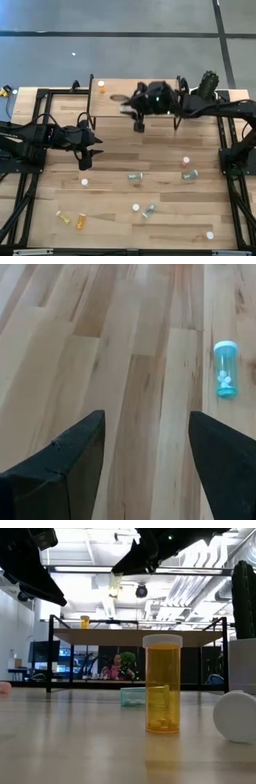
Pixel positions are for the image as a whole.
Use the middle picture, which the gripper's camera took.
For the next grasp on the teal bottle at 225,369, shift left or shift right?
right
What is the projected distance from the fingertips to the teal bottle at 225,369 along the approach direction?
184 mm
